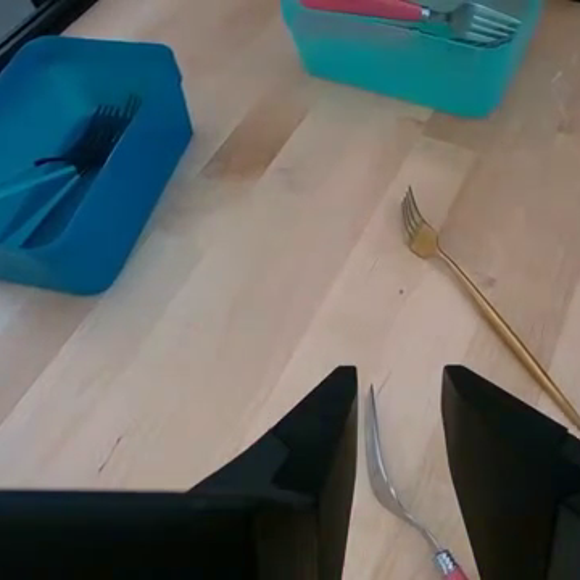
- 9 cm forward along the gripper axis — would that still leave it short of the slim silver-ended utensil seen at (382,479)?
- Yes.
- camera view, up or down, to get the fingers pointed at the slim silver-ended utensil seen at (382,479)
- Down.
